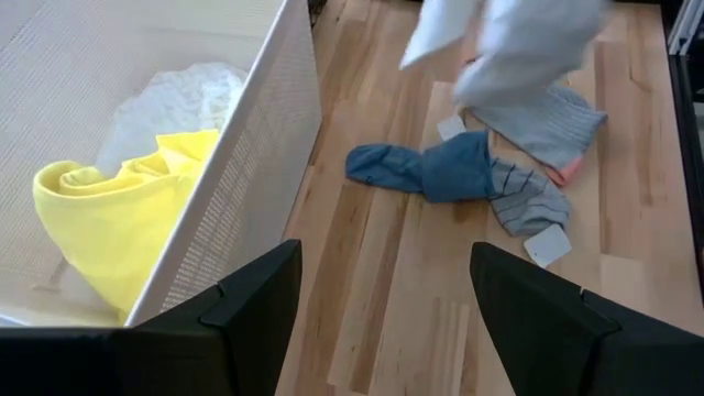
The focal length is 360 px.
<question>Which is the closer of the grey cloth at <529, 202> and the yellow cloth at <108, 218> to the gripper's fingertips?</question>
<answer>the yellow cloth</answer>
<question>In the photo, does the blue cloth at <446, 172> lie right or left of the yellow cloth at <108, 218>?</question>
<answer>right</answer>
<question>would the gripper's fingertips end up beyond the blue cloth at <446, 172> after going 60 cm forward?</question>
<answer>yes</answer>
